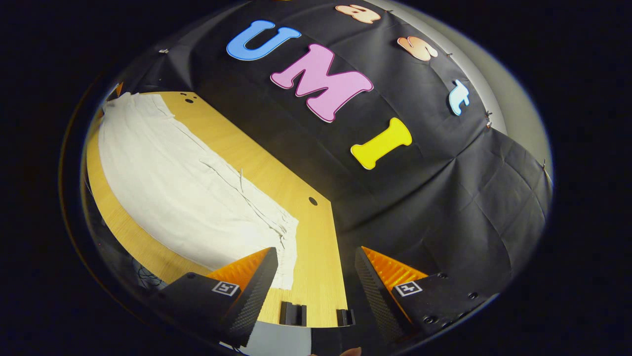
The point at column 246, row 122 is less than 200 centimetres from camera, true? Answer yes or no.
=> Yes.
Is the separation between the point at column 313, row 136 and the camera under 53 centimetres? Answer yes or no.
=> No.
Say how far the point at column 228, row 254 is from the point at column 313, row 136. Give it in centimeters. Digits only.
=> 68.9
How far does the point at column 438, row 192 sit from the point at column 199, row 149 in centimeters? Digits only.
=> 123.4
